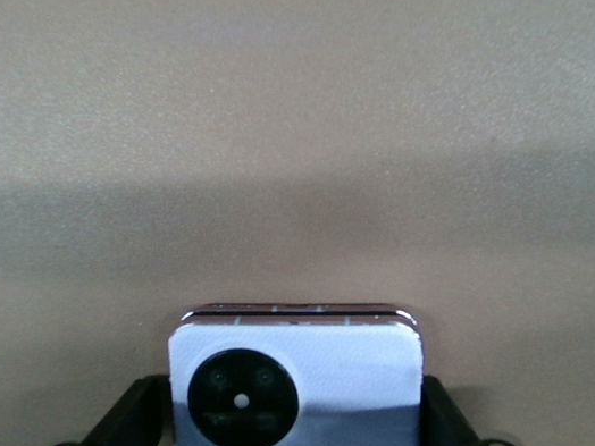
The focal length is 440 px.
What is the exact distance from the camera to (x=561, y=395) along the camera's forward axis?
12.9 cm

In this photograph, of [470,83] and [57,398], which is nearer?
[470,83]

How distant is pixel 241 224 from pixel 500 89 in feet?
0.27

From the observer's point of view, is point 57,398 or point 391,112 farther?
point 57,398

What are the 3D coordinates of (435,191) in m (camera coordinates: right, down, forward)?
(0.040, -0.009, 0.125)

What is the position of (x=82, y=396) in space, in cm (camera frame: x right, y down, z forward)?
(-6.9, 5.6, 14.3)

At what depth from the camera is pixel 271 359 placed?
12.4 cm

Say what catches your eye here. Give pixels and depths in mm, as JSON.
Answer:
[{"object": "phone", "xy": [336, 365], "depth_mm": 123}]

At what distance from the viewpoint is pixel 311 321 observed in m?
0.12

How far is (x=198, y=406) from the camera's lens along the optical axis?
127 millimetres

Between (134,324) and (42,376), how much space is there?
36 millimetres

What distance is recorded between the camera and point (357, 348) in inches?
4.81

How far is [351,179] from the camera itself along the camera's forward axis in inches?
5.00

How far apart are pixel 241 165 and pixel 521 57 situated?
0.08 metres

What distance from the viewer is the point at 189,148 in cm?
13.0

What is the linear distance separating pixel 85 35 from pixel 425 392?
0.14m

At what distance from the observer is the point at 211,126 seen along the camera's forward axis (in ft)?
0.42
